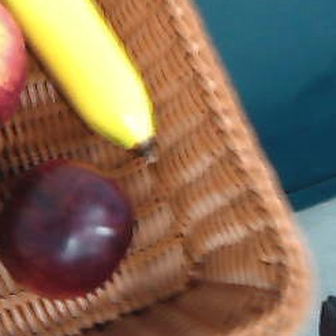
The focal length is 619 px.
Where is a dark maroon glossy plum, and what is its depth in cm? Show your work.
Pixel: (64, 230)
Endpoints: (29, 288), (96, 171)
Apparent span = √((96 − 29)² + (288 − 171)²) = 135 px
Real span ≈ 5.6 cm
Depth = focal length × real span ÷ apparent span = 619 × 5.6 ÷ 135 = 25.7 cm
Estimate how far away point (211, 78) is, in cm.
29.4
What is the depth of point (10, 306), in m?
0.293
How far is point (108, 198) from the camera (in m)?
0.258
